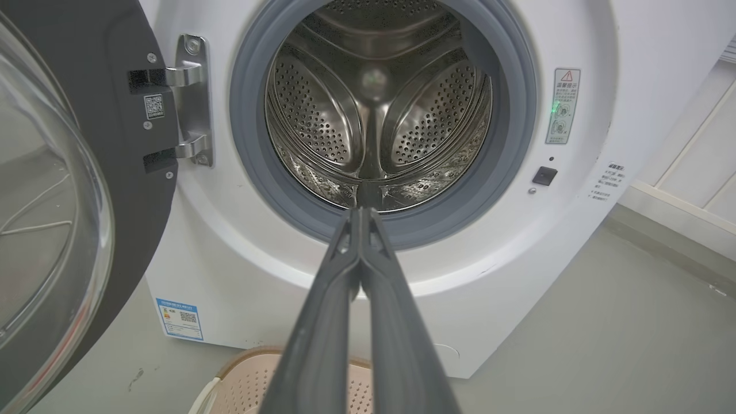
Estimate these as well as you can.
**Question:** What depth would a depth sensor at the camera report for the spot at [74, 92]? Measure in cm. A rough figure will do.
**Answer:** 19 centimetres or so.

**Question:** Which of the spot at [528, 386] and the spot at [109, 110] is at the greater distance from the camera?
**Answer:** the spot at [528, 386]

**Question:** Which is the more distant of the spot at [497, 390] and the spot at [108, 104]?
**Answer:** The spot at [497, 390] is farther.

**Question:** Which of the spot at [656, 303] and the spot at [592, 173] is at the greater distance from the camera?
**Answer:** It would be the spot at [656, 303].

**Question:** The spot at [656, 303] from the spot at [592, 173], distance? Measure in cm. A rough figure will do.
**Answer:** Roughly 105 centimetres.

